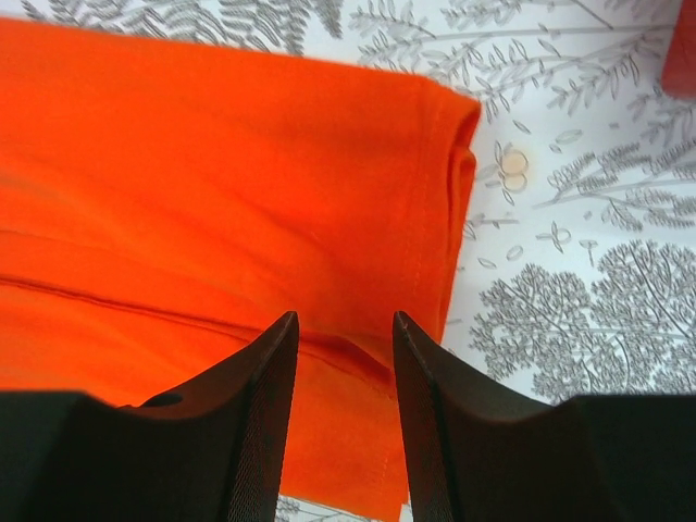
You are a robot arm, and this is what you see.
- Depth of point (243, 207) from the viewer?
- Roughly 0.188 m from the viewpoint.
- Depth of point (583, 313) from the viewer?
- Roughly 0.184 m from the viewpoint.
- Depth of point (263, 463) from the viewer?
- Roughly 0.090 m from the viewpoint.
- Depth of point (172, 101) from the viewer?
- Roughly 0.181 m from the viewpoint.
- Depth of point (69, 359) from the viewer?
- Roughly 0.232 m from the viewpoint.
- Depth of point (221, 177) from the viewer?
- Roughly 0.187 m from the viewpoint.
- Give me the range from the camera to point (320, 421).
- 0.214 m or so.
